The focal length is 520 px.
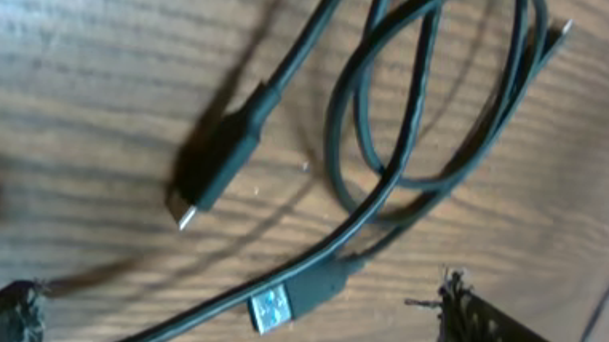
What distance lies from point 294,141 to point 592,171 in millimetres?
300

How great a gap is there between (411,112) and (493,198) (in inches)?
5.01

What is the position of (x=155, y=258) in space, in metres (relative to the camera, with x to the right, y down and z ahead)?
(-0.039, 0.023, 0.136)

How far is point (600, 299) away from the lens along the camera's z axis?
56.1 cm

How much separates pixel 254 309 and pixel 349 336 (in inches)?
2.78

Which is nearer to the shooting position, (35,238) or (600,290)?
(35,238)

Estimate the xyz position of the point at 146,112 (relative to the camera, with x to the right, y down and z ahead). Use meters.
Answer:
(-0.037, -0.013, 0.117)

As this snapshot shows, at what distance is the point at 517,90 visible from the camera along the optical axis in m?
0.232

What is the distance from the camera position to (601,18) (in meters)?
0.288

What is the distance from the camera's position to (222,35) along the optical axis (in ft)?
0.404

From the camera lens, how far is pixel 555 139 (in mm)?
307

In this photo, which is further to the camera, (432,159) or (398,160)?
(432,159)

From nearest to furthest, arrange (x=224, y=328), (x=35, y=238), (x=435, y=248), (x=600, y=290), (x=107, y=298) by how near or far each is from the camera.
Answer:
(x=35, y=238), (x=107, y=298), (x=224, y=328), (x=435, y=248), (x=600, y=290)

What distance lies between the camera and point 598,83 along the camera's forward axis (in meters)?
0.323

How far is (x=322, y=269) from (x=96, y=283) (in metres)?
0.084

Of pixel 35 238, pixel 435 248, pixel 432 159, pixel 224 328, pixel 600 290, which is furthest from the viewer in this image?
pixel 600 290

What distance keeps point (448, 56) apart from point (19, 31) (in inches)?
5.95

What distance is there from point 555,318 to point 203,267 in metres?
0.401

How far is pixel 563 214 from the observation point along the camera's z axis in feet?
1.213

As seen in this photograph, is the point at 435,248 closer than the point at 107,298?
No

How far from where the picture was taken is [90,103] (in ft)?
0.348

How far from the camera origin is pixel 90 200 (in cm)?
11.6

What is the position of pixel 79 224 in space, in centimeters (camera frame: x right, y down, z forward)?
(-5.2, 1.2, 11.6)
